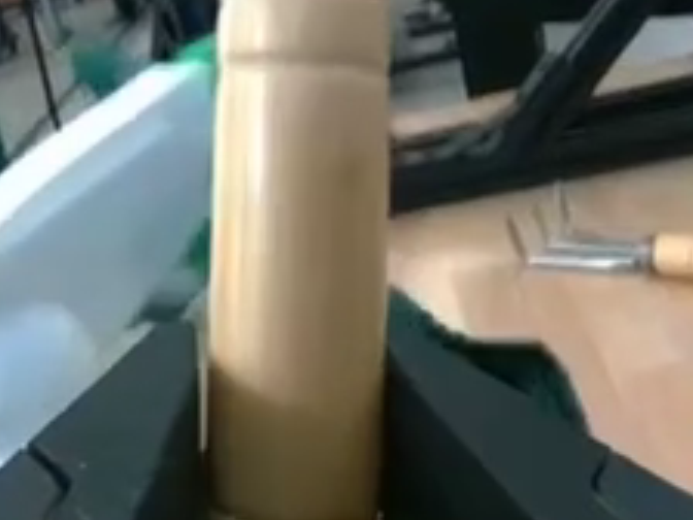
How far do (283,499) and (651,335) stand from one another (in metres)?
0.317

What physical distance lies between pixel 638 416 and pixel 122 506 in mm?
303

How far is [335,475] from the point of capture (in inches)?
3.72

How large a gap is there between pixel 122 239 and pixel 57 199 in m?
0.012

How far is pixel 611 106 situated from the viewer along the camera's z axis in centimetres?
56.8

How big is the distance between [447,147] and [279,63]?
0.459m

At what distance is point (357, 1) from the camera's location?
9.3cm

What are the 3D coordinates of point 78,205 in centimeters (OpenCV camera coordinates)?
(-3.8, -0.8, 13.9)

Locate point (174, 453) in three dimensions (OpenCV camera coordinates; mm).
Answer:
(-14, 15, 80)

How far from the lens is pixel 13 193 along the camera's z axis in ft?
0.450

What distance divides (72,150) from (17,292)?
0.072ft

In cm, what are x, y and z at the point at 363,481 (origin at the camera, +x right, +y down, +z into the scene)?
(0.1, 2.1, 9.7)

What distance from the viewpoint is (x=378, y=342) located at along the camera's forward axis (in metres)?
0.097

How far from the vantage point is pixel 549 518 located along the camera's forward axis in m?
0.069

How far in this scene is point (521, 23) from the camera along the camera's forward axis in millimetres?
832

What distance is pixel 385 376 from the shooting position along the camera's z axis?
0.098 metres

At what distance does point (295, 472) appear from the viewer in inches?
3.68
